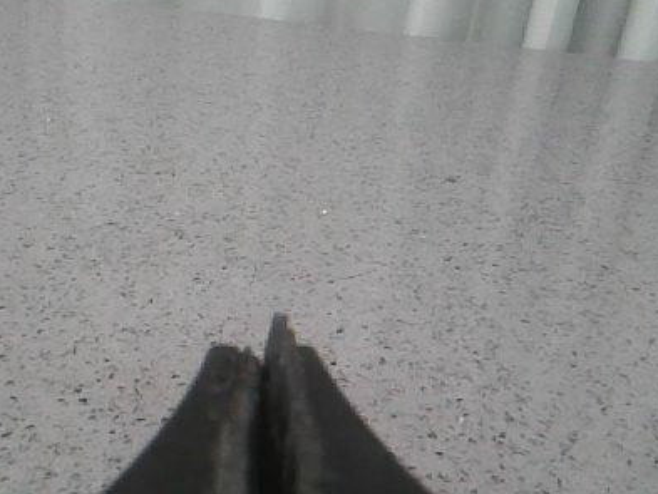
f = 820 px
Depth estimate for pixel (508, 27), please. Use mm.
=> 748 millimetres
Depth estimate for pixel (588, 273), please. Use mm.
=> 347 millimetres
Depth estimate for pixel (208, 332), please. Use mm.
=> 267 millimetres
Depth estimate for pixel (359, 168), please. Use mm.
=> 419 millimetres
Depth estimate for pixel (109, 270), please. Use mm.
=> 293 millimetres
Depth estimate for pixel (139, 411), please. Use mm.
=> 228 millimetres
